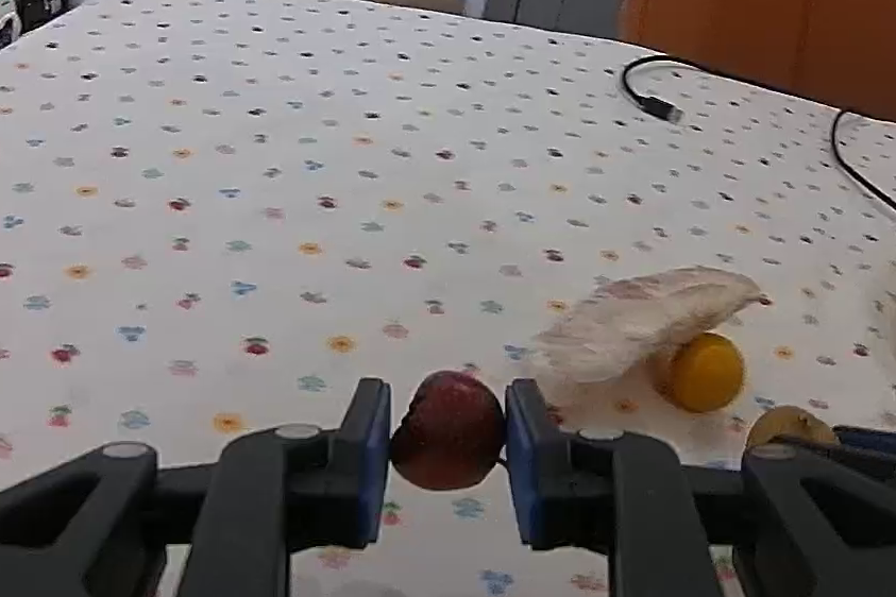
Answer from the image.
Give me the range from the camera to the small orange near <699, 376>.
From where the picture was taken, the small orange near <699, 376> is about 22.7 centimeters away.
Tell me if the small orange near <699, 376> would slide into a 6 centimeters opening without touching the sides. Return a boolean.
true
